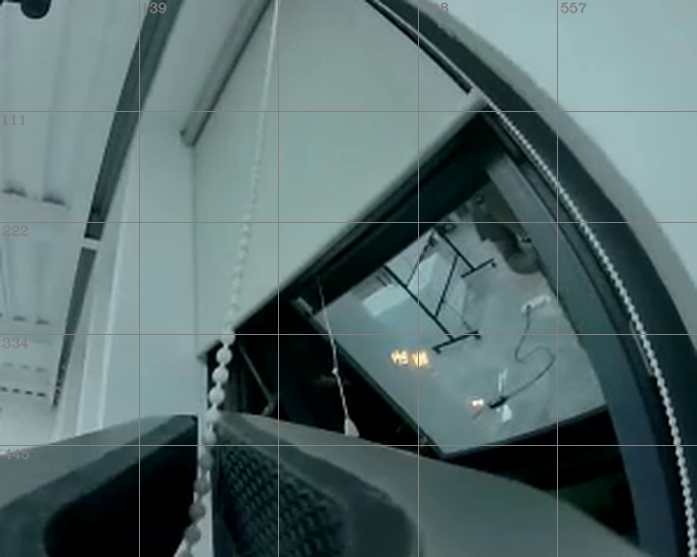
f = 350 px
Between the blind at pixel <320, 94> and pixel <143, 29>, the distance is 0.918 metres.
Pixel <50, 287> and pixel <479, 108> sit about 3.013 metres from each other.
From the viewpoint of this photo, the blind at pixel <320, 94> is 0.615 metres away.
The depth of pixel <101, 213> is 1.632 metres.
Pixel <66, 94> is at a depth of 1.033 metres.
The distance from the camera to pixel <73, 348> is 2.609 metres.
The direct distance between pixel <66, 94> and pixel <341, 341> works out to 1.497 metres.
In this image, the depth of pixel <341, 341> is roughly 1.056 metres.
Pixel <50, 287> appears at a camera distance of 2.098 metres.
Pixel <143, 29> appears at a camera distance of 0.931 metres.
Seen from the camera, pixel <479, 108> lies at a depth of 0.390 metres.
